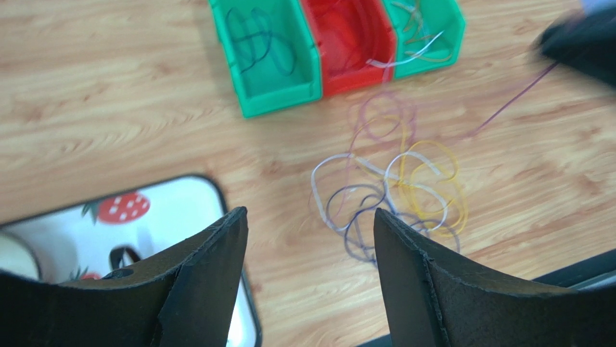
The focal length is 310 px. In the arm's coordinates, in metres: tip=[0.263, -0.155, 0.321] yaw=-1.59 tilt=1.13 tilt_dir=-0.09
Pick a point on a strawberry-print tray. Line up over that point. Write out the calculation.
Strawberry-print tray: at (90, 237)
Where the gripper would land: (279, 242)
Error right in the picture ≈ -0.247 m
Error up in the picture ≈ 0.002 m
Picture right, in the arm's axes = (cos(yaw), sin(yaw)) = (cos(-1.59), sin(-1.59)) = (-0.019, -1.000)
Picture up, in the arm's axes = (-sin(yaw), cos(yaw)) = (1.000, -0.019)
Move = error right × picture right + error up × picture up = -0.247 × (-0.019, -1.000) + 0.002 × (1.000, -0.019) = (0.007, 0.247) m
New position = tip + move = (0.263, -0.155) + (0.007, 0.247) = (0.270, 0.092) m
Distance to move = √(0.007² + 0.247²) = 0.247 m
Already lined up (within 0.02 m)? 0.247 ≥ 0.02, so no
